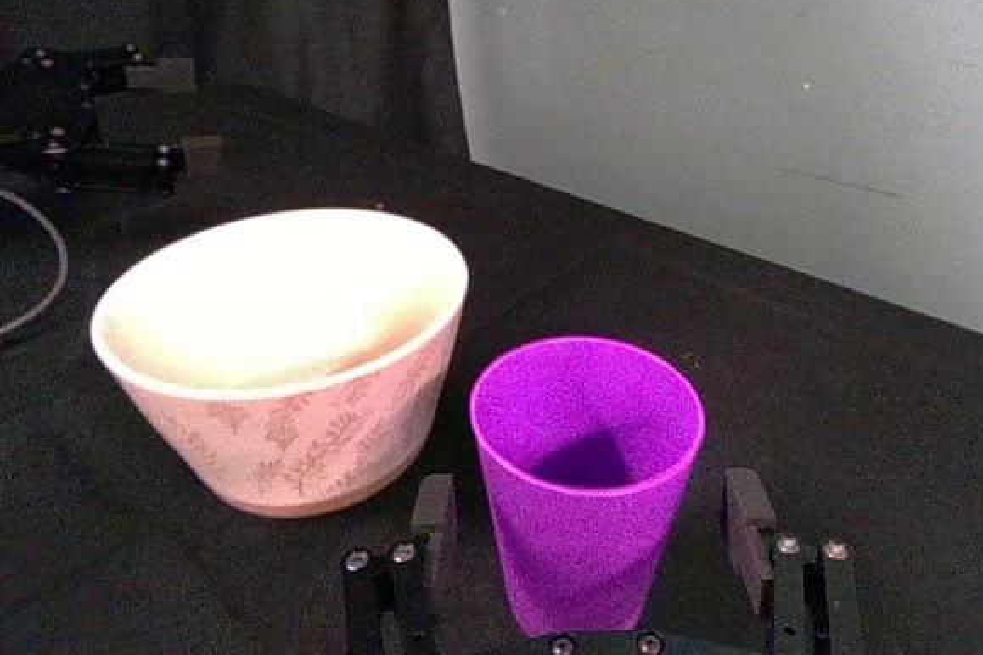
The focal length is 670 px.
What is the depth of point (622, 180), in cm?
86.1
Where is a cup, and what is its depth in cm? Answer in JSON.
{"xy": [586, 425], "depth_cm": 21.7}
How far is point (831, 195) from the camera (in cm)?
69.5
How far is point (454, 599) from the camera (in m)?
0.23
